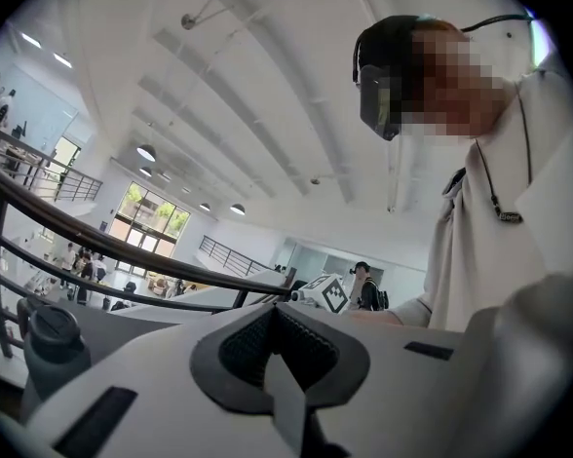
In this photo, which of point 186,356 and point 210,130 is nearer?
point 186,356

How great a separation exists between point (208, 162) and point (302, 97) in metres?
2.876

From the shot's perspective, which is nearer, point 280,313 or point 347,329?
point 347,329

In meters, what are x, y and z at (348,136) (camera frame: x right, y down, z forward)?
(1.014, -1.487, 2.084)

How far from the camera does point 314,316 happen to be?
8.5 cm

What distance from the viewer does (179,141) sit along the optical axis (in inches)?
110.82

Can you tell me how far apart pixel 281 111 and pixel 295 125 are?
1.076ft

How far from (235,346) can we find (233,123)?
3.217 meters

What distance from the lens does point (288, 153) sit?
108.19 inches

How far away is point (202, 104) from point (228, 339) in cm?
339.2

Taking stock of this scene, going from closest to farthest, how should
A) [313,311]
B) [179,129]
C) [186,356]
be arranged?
1. [186,356]
2. [313,311]
3. [179,129]

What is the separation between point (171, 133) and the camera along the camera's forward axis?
2.575m

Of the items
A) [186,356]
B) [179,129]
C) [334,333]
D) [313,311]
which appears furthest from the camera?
[179,129]

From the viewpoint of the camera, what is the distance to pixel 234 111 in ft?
6.846

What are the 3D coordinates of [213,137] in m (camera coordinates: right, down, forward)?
(-1.540, -1.984, 2.671)

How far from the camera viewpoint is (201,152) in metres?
3.120

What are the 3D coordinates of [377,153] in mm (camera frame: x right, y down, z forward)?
(1541, -1267, 2128)

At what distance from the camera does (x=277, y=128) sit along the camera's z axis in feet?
7.553

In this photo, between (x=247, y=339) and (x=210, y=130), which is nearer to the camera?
(x=247, y=339)

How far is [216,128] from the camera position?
2.471 metres

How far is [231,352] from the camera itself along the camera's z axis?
0.191 ft

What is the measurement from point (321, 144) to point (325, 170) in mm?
590

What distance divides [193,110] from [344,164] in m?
3.124
